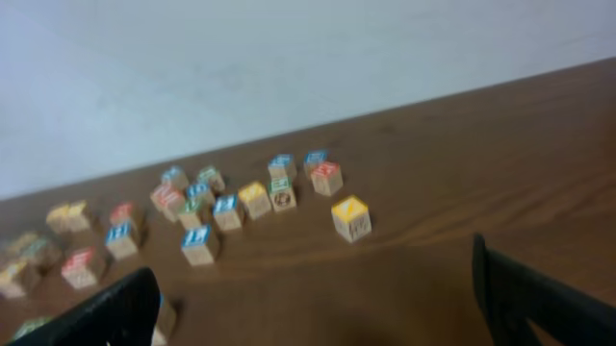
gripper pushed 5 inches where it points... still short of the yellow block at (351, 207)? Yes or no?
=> yes
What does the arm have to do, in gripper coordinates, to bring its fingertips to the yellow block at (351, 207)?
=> It's 0.049 meters to the right, 0.105 meters down and 0.222 meters forward.
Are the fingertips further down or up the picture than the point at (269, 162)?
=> In the picture, the fingertips appear further down.
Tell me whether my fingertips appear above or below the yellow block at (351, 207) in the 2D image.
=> In the 2D image, the fingertips are below the yellow block at (351, 207).
